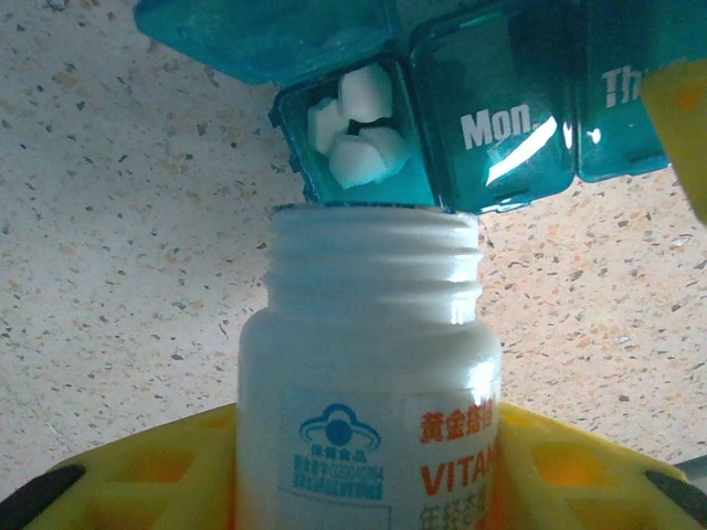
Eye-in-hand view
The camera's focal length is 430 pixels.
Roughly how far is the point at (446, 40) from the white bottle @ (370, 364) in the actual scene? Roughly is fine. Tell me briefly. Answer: It comes to 6 cm.
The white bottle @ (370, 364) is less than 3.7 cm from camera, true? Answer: No
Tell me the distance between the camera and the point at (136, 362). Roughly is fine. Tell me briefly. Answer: 16 cm from the camera.
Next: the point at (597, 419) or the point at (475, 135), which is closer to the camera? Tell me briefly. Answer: The point at (475, 135), by the look of it.
